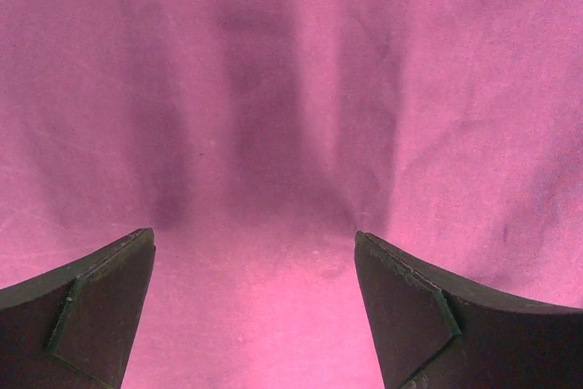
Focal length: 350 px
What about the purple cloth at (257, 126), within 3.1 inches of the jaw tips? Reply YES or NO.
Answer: YES
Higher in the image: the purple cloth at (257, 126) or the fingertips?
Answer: the purple cloth at (257, 126)
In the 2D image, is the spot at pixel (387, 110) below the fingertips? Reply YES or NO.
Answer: NO
